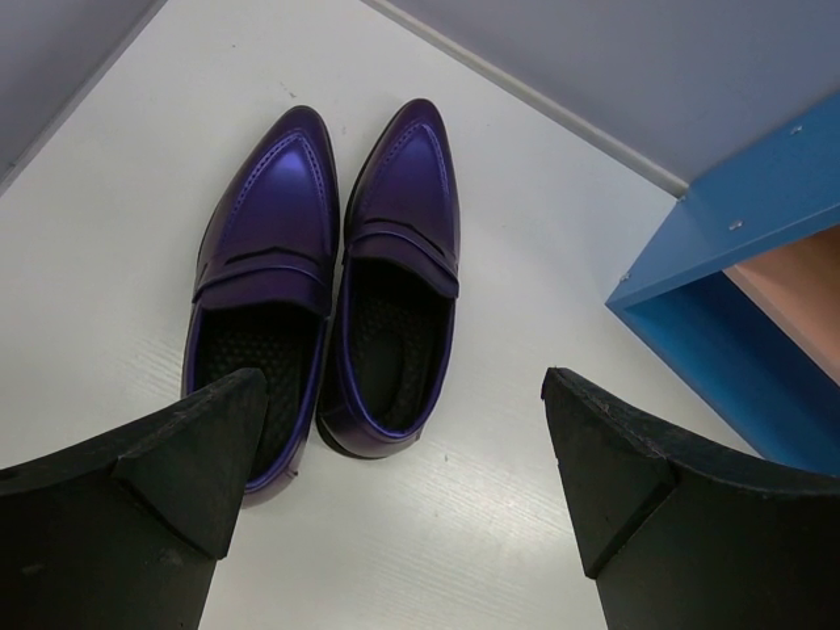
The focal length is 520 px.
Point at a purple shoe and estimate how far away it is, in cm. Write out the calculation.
Pixel: (269, 246)
Opposite edges: (194, 288), (329, 306)
Apparent size = √((329 - 194)² + (306 - 288)²) = 136 px
Actual size ≈ 8.9 cm
Depth = focal length × actual size / apparent size = 520 × 8.9 / 136 = 34.0 cm
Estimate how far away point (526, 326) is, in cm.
46.3
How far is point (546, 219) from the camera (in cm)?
49.5
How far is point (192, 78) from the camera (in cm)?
42.8
